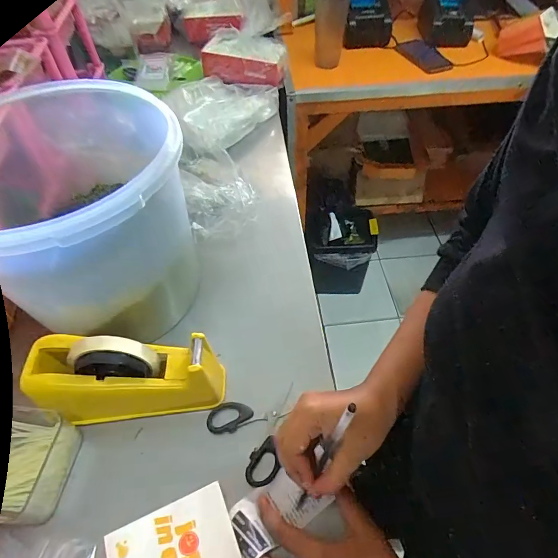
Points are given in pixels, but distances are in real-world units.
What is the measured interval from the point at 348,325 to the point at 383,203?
1.617 feet

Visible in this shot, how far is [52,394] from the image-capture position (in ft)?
1.273

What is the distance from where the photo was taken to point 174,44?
117.6 centimetres

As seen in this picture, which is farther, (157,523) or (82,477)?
(82,477)

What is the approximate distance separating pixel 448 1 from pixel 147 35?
0.866 m

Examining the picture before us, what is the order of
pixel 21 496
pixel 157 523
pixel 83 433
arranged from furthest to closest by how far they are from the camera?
pixel 83 433, pixel 21 496, pixel 157 523

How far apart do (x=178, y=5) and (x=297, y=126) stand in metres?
0.615

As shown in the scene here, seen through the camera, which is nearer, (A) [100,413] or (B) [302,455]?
(B) [302,455]

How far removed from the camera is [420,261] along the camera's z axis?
1.616 meters

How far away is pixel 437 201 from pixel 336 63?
0.725 meters

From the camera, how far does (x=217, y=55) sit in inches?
35.70

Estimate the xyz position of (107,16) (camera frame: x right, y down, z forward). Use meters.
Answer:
(-0.463, -0.707, 1.017)

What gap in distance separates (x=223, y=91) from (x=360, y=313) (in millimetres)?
1001

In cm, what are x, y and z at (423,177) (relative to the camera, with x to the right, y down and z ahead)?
(53.8, -37.7, 139.9)

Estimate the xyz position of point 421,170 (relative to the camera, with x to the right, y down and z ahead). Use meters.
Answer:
(0.543, -0.416, 1.441)

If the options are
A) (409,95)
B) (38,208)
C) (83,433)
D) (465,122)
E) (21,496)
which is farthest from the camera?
(465,122)

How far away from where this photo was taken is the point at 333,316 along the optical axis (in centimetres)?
151.2

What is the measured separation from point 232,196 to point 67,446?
1.254 feet

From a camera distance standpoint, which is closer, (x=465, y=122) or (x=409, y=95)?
(x=409, y=95)

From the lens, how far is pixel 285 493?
0.391m

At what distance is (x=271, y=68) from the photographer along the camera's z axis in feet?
2.914

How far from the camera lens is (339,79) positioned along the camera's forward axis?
3.516 feet

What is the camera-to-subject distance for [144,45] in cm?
117.2
